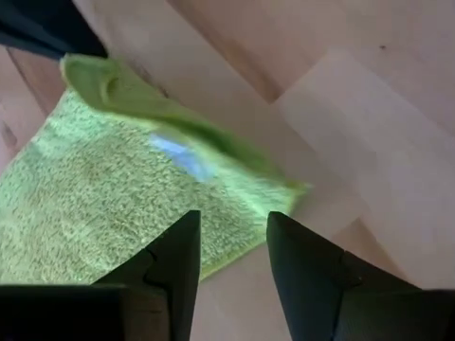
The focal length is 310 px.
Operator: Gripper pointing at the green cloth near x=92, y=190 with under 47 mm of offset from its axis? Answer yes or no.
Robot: No
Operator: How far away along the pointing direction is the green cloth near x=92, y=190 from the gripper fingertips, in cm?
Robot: 7.8 cm
